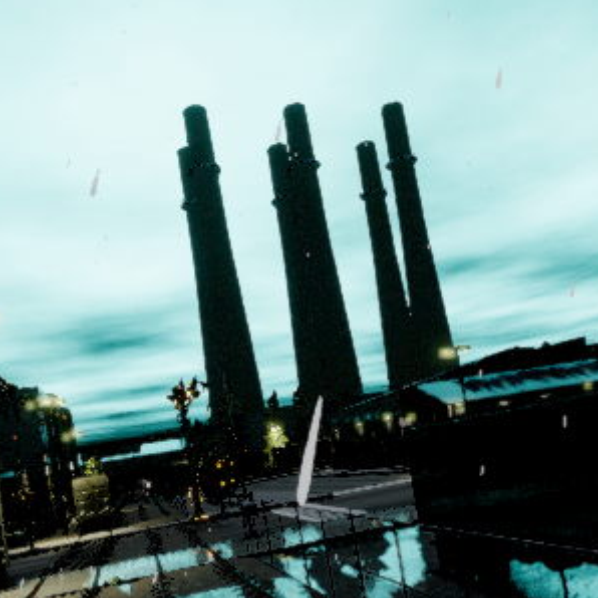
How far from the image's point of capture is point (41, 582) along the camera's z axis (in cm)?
2268

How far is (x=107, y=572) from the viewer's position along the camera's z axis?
22.9 meters

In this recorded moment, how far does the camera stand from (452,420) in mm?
14500

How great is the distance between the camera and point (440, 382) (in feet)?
207

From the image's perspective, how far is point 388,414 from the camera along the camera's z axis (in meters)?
69.4

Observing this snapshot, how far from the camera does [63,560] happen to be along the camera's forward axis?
30564mm

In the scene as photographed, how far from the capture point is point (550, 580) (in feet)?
44.0

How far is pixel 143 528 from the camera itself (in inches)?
1612

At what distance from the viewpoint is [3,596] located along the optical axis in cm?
2110
